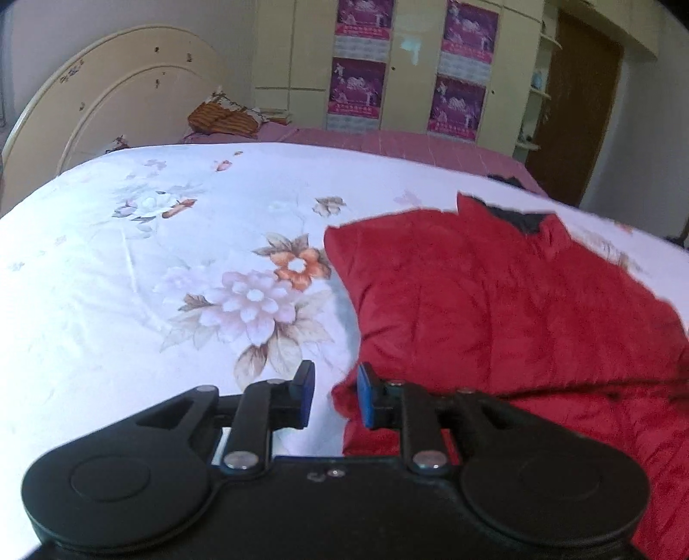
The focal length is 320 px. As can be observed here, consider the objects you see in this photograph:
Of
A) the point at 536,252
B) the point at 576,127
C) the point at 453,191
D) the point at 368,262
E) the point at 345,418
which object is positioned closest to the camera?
the point at 345,418

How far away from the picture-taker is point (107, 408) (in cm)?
15.0

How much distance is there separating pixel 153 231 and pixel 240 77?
77.97 inches

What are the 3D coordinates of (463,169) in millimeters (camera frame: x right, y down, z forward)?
(559, -571, 1306)

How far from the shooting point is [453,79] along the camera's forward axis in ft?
5.81

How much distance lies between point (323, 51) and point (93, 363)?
234.1 centimetres

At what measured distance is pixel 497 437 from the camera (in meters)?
0.07

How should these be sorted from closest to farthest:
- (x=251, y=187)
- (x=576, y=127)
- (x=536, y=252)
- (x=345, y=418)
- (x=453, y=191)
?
(x=345, y=418) → (x=536, y=252) → (x=251, y=187) → (x=453, y=191) → (x=576, y=127)

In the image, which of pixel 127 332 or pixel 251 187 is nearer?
pixel 127 332

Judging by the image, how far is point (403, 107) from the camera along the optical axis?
1.96 metres

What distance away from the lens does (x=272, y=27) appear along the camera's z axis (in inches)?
63.81

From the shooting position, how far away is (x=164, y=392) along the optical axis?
0.17m

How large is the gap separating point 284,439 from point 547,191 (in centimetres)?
334.4

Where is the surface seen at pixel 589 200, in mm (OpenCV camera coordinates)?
(2643, -1003, 2520)

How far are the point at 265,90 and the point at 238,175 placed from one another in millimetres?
2075

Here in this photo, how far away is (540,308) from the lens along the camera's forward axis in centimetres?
23.2

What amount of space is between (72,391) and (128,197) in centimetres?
29.5

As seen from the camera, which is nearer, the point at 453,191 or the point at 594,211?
the point at 453,191

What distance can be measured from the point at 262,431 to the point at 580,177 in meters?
3.60

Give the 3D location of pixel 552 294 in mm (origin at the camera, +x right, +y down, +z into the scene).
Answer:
(193, -1, 245)

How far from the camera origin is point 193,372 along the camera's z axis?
0.596 feet

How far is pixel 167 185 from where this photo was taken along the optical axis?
375mm

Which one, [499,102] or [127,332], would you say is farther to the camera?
[499,102]
